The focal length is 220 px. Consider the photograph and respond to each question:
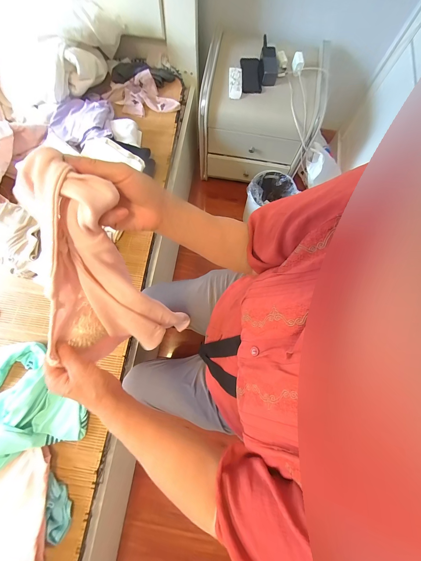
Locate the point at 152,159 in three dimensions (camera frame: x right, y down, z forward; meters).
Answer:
(-0.210, -0.438, 0.795)

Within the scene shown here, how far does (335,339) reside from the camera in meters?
0.243

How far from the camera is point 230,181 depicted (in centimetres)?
126.5

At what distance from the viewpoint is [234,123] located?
36.63 inches

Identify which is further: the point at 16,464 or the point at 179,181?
the point at 179,181

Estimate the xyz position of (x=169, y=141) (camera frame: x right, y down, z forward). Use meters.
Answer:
(-0.161, -0.545, 0.864)

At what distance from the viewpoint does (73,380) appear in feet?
1.026

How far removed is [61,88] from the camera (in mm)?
808

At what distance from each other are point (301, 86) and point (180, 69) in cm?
53.7

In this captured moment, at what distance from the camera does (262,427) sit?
0.268m

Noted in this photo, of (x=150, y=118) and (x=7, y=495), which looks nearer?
(x=7, y=495)

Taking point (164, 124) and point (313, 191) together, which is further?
point (164, 124)

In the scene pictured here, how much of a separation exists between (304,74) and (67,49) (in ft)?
2.928

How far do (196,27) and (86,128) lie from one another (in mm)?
606

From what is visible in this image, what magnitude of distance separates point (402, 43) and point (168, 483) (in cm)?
152.5

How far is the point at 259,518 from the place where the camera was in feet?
0.750

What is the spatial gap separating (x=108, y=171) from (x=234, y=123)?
90.4 centimetres

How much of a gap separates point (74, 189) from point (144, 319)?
0.791ft

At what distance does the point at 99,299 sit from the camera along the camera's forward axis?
0.333 meters

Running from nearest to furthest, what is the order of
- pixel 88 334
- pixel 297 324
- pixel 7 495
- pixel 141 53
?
1. pixel 297 324
2. pixel 88 334
3. pixel 7 495
4. pixel 141 53

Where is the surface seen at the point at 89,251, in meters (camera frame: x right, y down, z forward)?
(-0.147, -0.035, 0.267)

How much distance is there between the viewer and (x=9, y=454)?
0.545 meters

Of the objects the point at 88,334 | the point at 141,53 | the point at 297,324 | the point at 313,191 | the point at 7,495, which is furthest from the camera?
the point at 141,53
